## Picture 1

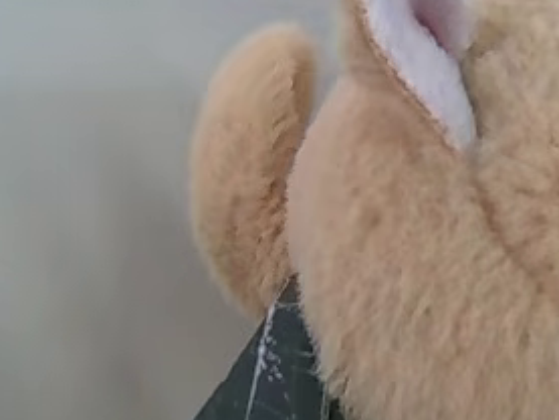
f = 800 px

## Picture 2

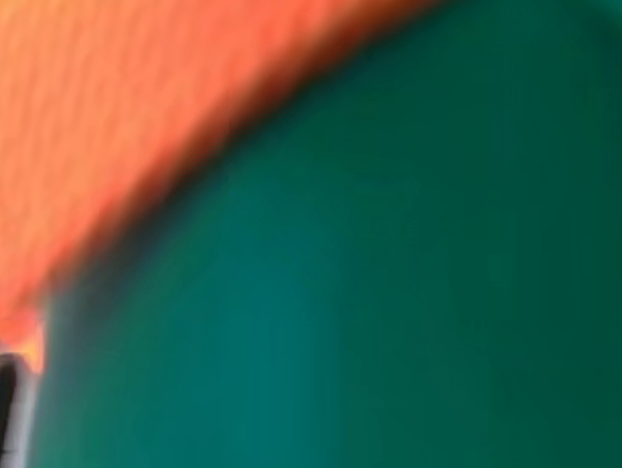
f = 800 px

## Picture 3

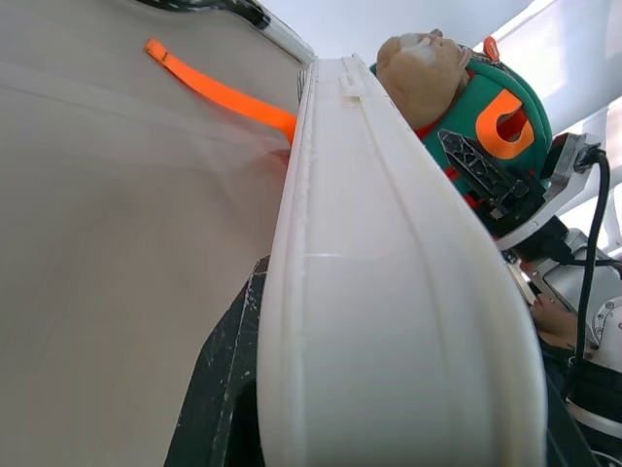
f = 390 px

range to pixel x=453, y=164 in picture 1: 7.0 cm
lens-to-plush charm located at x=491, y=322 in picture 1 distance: 6.5 cm
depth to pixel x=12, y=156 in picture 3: 18.0 cm
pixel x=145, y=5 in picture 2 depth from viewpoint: 5.3 cm
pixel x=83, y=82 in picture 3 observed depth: 24.7 cm
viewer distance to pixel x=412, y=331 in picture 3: 6.9 cm
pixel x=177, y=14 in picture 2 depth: 5.3 cm
